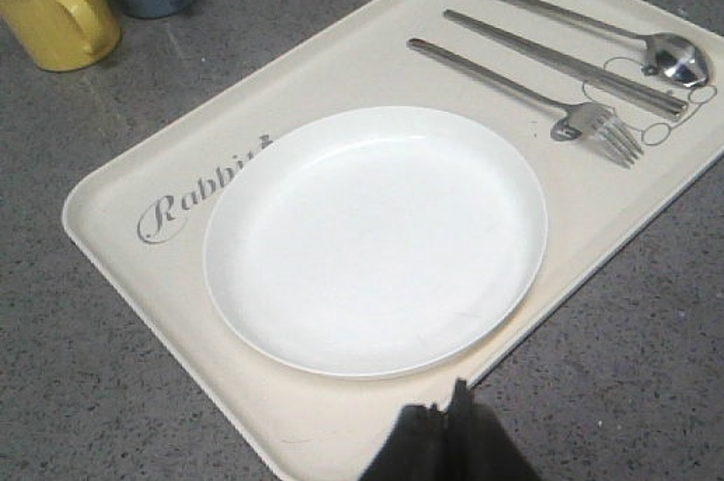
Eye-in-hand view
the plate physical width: 182 millimeters.
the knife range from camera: 426 millimeters.
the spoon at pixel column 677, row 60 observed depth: 436 millimeters.
